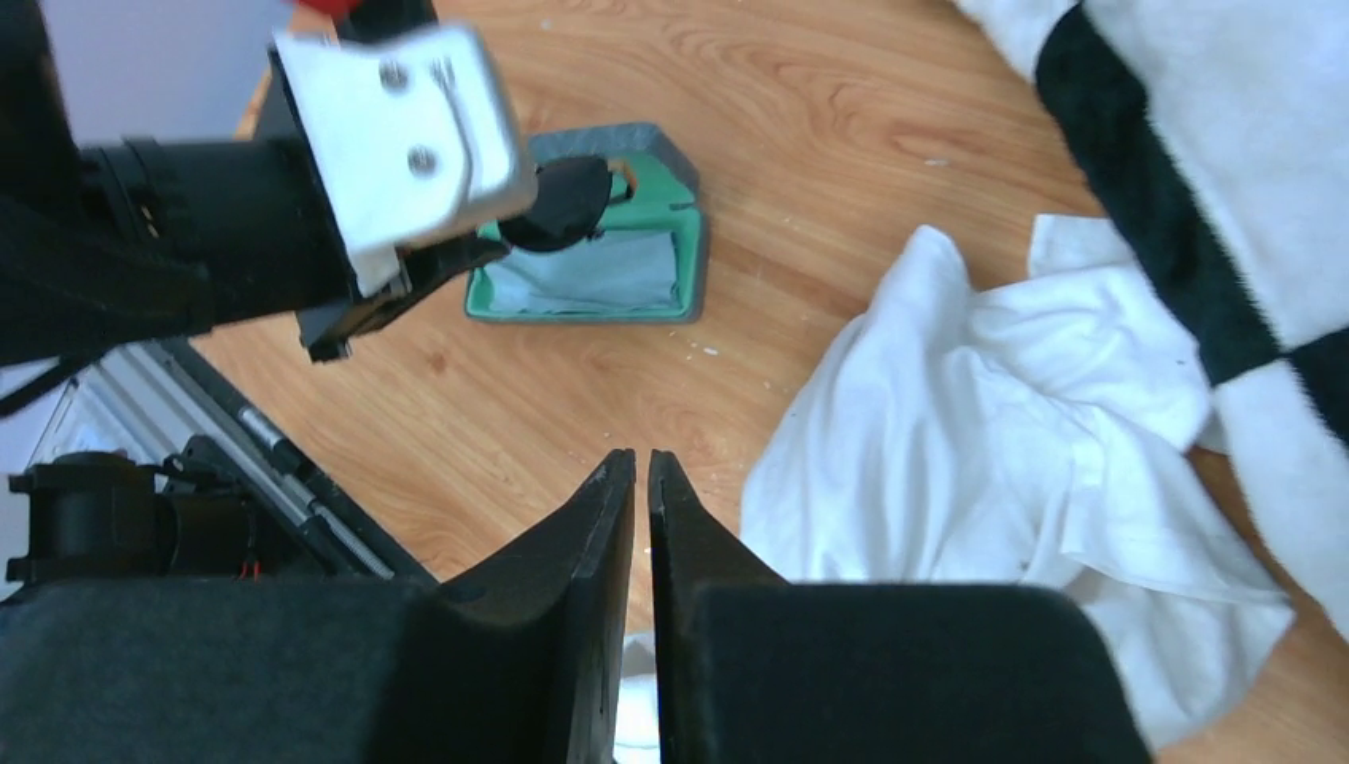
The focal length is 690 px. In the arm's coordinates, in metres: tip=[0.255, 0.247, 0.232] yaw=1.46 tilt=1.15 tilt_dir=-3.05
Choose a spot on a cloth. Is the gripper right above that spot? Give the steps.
Cloth: at (971, 460)
Spot straight below the gripper: (799, 504)
Gap right in the image: about 0.065 m
Gap up in the image: about 0.017 m
Image right, in the arm's axes = (cos(yaw), sin(yaw)) = (cos(1.46), sin(1.46)) = (0.111, 0.994)
Image up, in the arm's axes = (-sin(yaw), cos(yaw)) = (-0.994, 0.111)
Move = gap right * image right + gap up * image up = 0.065 * (0.111, 0.994) + 0.017 * (-0.994, 0.111) = (-0.010, 0.066) m
Goal = tip + move = (0.255, 0.247) + (-0.010, 0.066) = (0.245, 0.313) m
Distance to move = sqrt((-0.010)^2 + 0.066^2) = 0.067 m
Lined up (within 0.02 m)? 0.067 >= 0.02, so no
